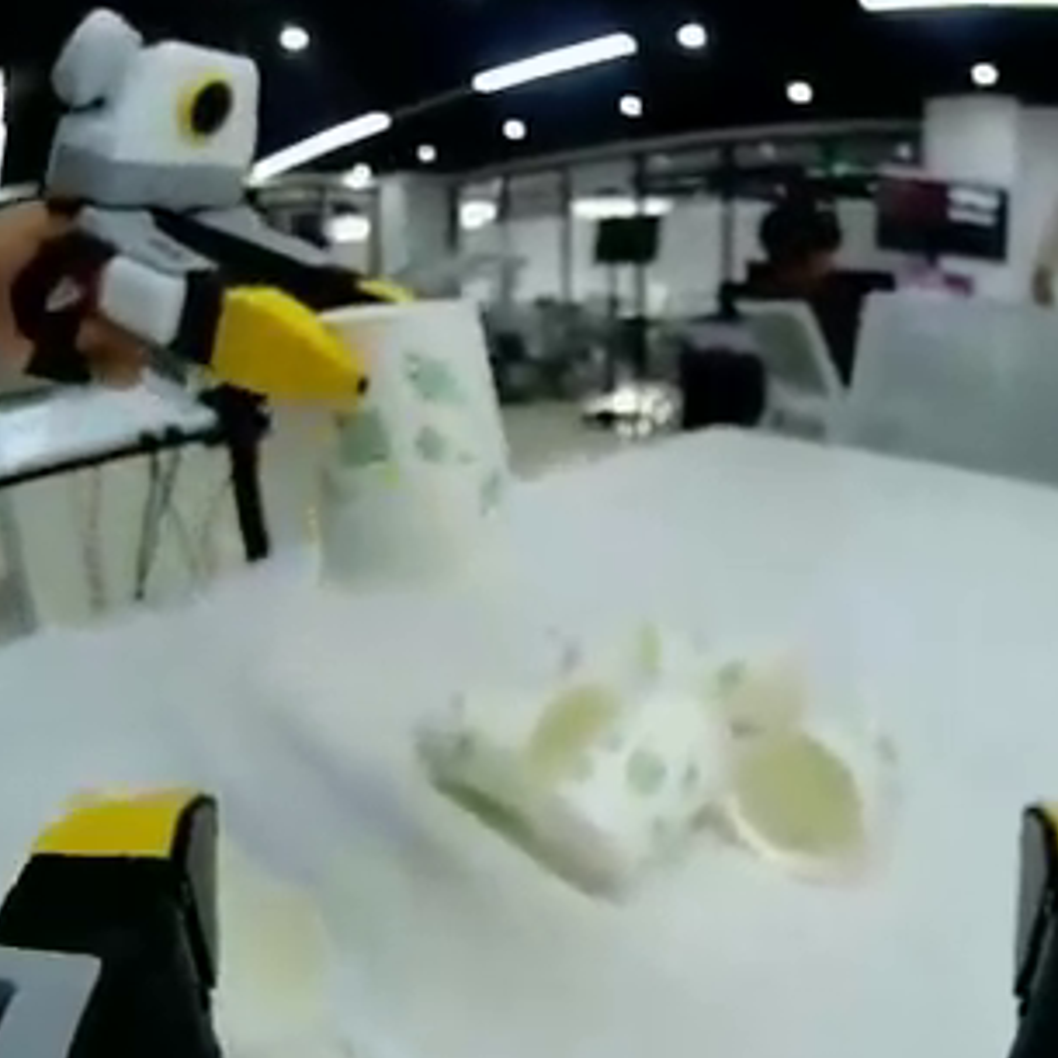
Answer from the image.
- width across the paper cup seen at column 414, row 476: 2.1 in.
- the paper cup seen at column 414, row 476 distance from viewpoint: 8.1 in.
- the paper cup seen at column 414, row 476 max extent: 3.2 in.
